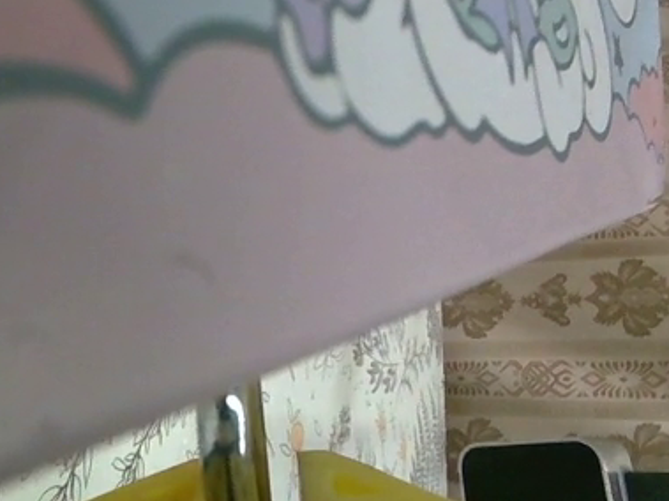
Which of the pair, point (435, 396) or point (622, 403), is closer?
point (435, 396)

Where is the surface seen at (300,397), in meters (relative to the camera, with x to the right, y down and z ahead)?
(-0.014, 0.058, 0.272)

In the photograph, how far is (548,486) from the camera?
198mm

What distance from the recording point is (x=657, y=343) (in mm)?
626

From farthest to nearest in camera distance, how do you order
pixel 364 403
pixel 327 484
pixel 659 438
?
1. pixel 659 438
2. pixel 364 403
3. pixel 327 484

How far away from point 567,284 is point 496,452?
0.48 m

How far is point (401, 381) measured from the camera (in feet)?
1.47

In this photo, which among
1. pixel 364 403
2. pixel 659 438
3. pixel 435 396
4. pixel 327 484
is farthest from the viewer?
pixel 659 438

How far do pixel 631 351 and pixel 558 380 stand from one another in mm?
65

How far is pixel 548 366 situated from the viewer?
646mm

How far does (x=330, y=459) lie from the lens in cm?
8.8

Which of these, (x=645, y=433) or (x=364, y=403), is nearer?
(x=364, y=403)

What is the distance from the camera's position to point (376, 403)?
38.6 centimetres

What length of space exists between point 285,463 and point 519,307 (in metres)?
0.45

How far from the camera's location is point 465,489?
209mm

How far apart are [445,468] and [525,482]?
41.1 centimetres

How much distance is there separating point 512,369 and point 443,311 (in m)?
0.08

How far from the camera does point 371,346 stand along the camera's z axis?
38.6 cm

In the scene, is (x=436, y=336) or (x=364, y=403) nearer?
(x=364, y=403)

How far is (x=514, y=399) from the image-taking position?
0.65m

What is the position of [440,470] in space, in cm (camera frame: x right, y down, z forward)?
(8.4, 17.7, 57.2)

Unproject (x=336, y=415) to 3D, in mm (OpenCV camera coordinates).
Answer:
(0, 75, 317)
